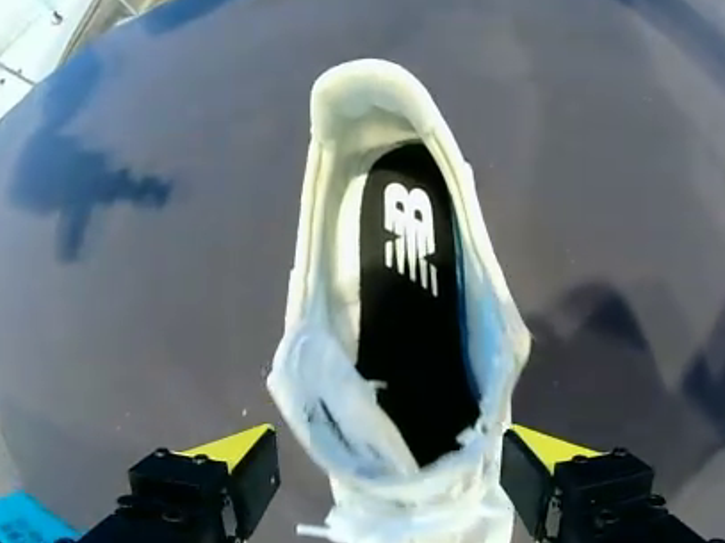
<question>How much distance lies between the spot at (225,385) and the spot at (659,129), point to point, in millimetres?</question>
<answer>375 millimetres</answer>
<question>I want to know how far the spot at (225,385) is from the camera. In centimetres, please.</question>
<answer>24.3 centimetres</answer>
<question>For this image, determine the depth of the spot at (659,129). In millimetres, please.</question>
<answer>206 millimetres</answer>
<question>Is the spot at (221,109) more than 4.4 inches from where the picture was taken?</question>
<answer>Yes</answer>
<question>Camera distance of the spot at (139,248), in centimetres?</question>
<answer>27.6 centimetres</answer>
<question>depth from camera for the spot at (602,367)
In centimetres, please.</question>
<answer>19.5 centimetres</answer>
